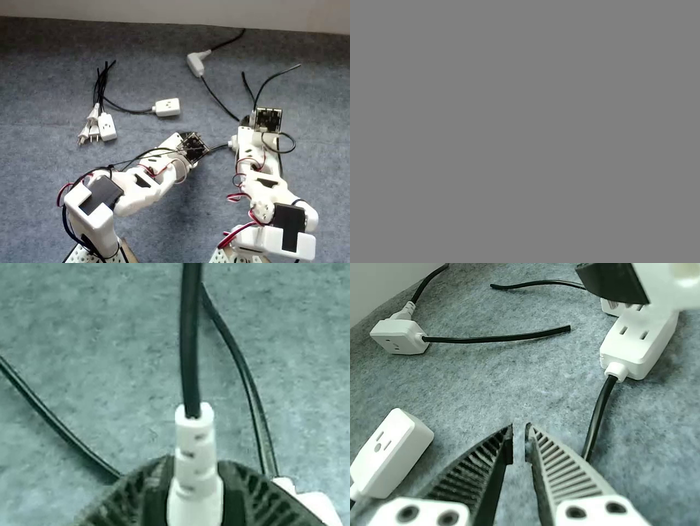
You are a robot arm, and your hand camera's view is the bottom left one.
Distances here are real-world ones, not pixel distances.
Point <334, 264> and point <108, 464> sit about 15.1 cm from each other.
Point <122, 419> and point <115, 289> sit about 6.9 cm from each other.
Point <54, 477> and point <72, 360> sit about 4.9 cm from each other.
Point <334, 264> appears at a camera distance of 24.5 cm.
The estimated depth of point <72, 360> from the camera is 20.2 cm.
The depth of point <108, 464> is 16.9 cm.
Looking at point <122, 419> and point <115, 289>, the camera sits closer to point <122, 419>.
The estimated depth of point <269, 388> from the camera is 19.6 cm.
